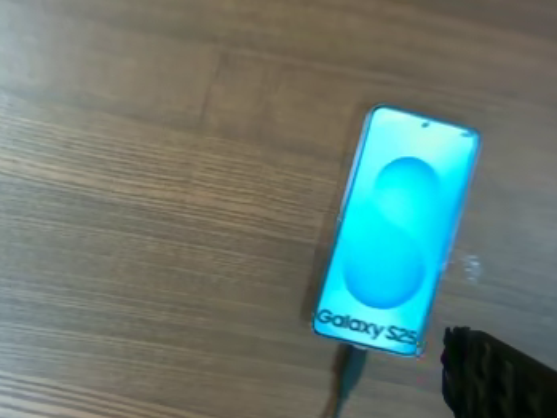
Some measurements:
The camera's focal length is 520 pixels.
**Question:** What's the along-axis gap between the gripper tips and the phone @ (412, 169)?
(A) 12.2 cm (B) 63.7 cm (C) 36.7 cm (D) 21.2 cm
**Answer:** (D)

**Question:** What lateral offset separates the phone from the gripper's fingertips?
(A) left 12.1 cm (B) right 12.1 cm
**Answer:** (B)

